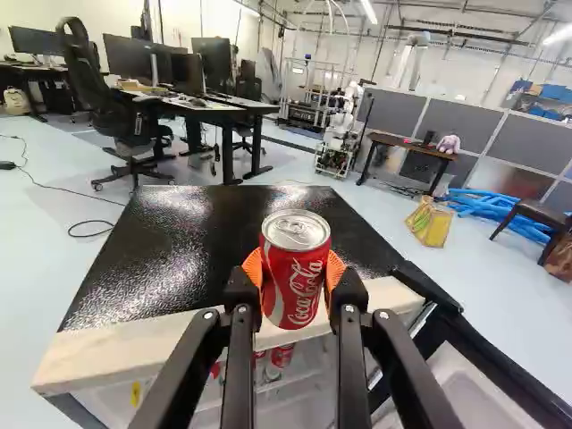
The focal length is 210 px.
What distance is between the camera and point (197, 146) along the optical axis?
3189 mm

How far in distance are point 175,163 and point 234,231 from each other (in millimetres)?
2748

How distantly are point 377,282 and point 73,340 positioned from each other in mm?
369

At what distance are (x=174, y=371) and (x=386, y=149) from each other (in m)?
3.435

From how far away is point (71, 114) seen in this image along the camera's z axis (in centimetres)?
372.8

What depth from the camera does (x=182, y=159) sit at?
278.2 cm

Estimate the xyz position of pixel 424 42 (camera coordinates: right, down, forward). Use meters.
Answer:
(1.629, -2.277, 2.597)

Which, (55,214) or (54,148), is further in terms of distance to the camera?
(54,148)

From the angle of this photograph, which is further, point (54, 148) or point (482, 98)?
point (482, 98)

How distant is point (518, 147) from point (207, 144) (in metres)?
4.282

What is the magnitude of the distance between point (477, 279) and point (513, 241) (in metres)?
1.163

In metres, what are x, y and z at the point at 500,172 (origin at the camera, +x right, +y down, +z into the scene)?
(2.702, -0.675, 2.739)

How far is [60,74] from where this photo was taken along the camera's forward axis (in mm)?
3101

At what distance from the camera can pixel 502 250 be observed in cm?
207.0

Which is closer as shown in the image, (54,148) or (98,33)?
(54,148)

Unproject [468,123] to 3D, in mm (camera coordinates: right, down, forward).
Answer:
(2221, -1285, 2675)

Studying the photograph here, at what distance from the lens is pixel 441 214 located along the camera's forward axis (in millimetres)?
1834

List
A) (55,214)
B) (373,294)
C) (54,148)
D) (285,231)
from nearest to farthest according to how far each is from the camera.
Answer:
(285,231) < (373,294) < (55,214) < (54,148)

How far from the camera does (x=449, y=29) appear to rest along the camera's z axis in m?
5.351

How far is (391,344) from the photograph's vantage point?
4.20 inches

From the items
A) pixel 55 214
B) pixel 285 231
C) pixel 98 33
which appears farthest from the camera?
pixel 98 33

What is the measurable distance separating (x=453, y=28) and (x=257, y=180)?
6.991 m

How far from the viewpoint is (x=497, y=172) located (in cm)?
274.9
